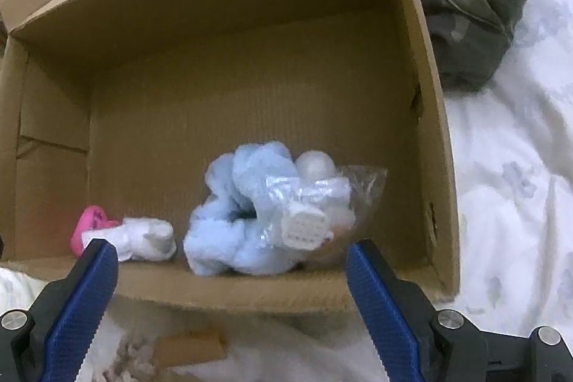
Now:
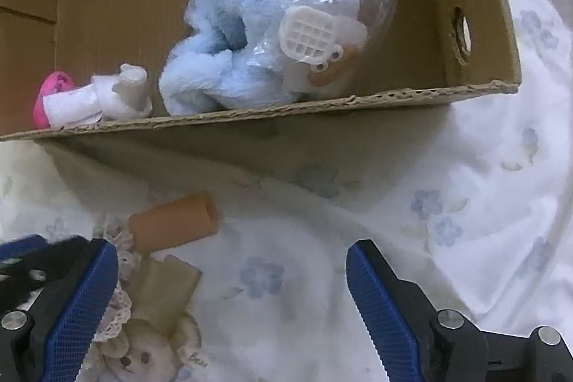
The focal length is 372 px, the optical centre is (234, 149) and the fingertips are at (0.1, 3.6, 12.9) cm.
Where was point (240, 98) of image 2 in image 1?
[249, 268]
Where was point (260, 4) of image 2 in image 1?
[267, 198]
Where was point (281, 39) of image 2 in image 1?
[283, 231]
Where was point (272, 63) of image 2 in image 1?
[276, 243]
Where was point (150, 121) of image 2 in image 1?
[178, 289]
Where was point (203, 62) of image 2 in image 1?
[220, 238]
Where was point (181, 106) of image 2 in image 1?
[202, 266]
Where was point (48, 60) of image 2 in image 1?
[82, 188]
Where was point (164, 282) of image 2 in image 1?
out of view
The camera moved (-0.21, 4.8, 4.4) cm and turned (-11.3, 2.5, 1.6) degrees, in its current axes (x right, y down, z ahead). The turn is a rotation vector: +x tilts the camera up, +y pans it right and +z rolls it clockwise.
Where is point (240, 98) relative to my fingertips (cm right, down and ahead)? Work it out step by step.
Same point in image 1: (249, 268)
Lens distortion: small
Without the rotation = (249, 268) rotated by (11.3, -2.5, -1.6) degrees = (235, 191)
Shift in y = 191 − 98 = 93 px
Pixels from centre = 191 − 149 = 42 px
Depth = (focal length × move down − pixels from centre × move ahead) ÷ shift = (372 × 4.8 − 42 × 4.4) ÷ 93 = (1785.6 − 184.8) ÷ 93 = 1600.8 ÷ 93 = 17.2 cm
Right of the camera = (x − centre x) × depth ÷ focal length = (240 − 234) × 17.2 ÷ 372 = 0.3 cm
Down from the camera = (y − centre y) × depth ÷ focal length = (98 − 149) × 17.2 ÷ 372 = -2.4 cm
Offset = (right, down, depth) − fingertips = (0.3, -2.4, 17.2) − (0.1, 3.6, 12.9) = (0.2, -6.0, 4.3) cm
If I closed now, would that point be between the fingertips? no
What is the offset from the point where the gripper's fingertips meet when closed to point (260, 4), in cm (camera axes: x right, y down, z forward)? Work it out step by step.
Same point in image 1: (267, 198)
Lens distortion: small
Without the rotation = (267, 198) rotated by (11.3, -2.5, -1.6) degrees = (251, 124)
Shift in y = 124 − 4 = 120 px
Pixels from centre = 124 − 149 = -25 px
Depth = (focal length × move down − pixels from centre × move ahead) ÷ shift = (372 × 4.8 − (-25) × 4.4) ÷ 120 = (1785.6 − (-110)) ÷ 120 = 1895.6 ÷ 120 = 15.8 cm
Right of the camera ≈ 1.2 cm
Down from the camera ≈ -6.5 cm
Offset = (right, down, depth) − fingertips = (1.2, -6.5, 15.8) − (0.1, 3.6, 12.9) = (1.1, -10.1, 2.9) cm
If I closed now, would that point be between the fingertips? no
